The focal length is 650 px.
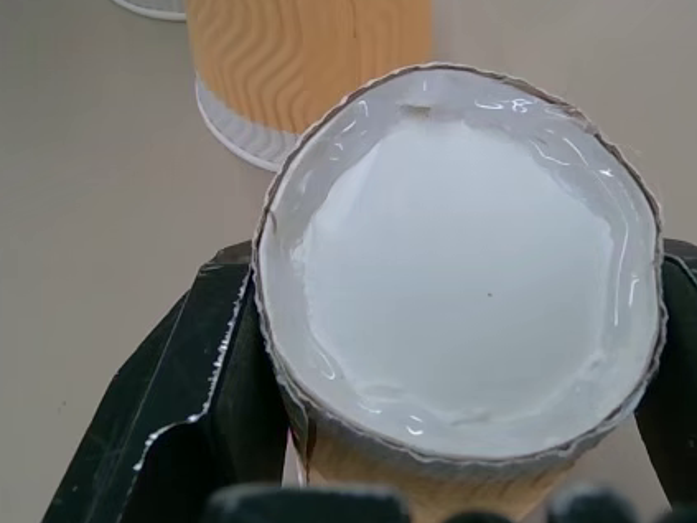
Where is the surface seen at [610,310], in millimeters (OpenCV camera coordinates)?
(30, 6, 73)

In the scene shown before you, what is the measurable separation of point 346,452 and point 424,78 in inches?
1.92

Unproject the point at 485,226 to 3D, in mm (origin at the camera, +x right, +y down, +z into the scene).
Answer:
(17, -4, 80)

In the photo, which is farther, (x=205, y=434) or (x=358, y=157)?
(x=358, y=157)

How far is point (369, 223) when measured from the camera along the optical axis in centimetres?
8.1

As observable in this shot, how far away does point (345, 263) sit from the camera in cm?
7.9

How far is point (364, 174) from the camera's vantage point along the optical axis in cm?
8.4

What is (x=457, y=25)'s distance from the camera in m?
0.207

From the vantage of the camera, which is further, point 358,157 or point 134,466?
point 358,157

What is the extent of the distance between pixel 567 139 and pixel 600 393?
3.3 cm

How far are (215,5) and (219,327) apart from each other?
106 mm

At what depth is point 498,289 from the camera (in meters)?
0.076

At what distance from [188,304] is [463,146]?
0.131 ft

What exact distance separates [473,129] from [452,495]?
4.6 centimetres

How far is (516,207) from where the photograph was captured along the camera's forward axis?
0.265 ft

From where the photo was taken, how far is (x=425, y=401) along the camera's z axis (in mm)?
71

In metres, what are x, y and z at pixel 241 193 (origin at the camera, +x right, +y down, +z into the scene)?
(-0.029, -0.019, 0.182)

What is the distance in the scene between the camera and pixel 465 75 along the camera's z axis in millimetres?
87

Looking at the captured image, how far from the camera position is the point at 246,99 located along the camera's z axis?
174 millimetres

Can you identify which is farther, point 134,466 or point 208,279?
point 208,279
